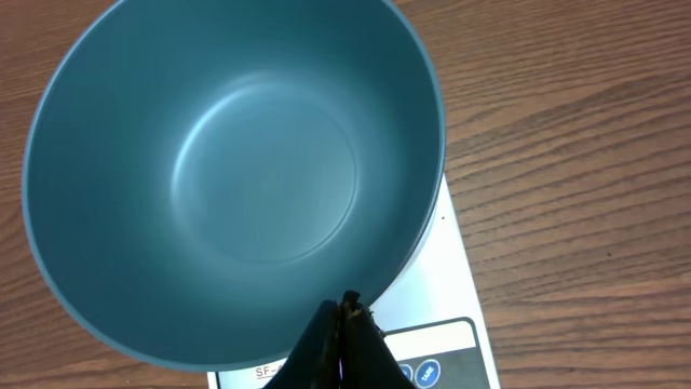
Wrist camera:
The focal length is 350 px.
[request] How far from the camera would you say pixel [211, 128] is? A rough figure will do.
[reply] It's 20 centimeters away.
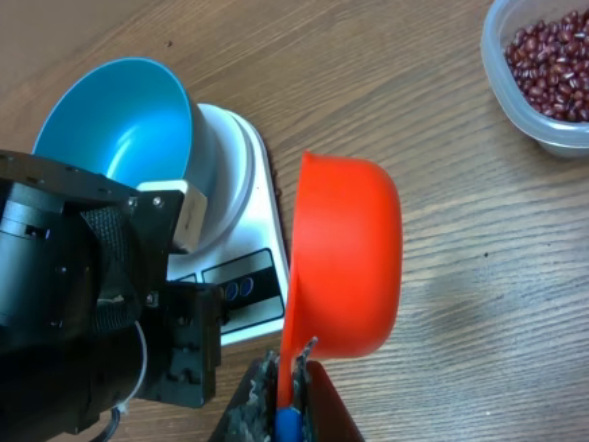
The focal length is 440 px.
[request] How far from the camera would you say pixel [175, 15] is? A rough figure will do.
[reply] It's 52 centimeters away.
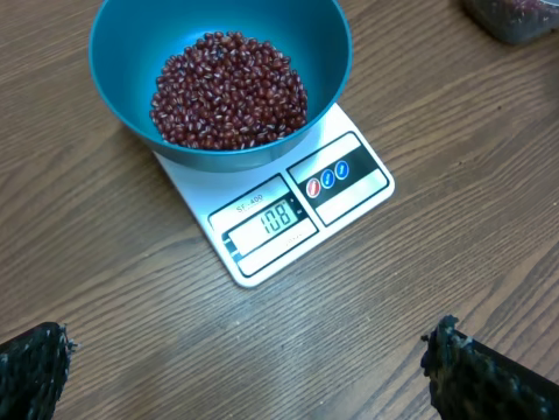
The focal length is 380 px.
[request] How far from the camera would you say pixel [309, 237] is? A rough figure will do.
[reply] It's 29 centimeters away.
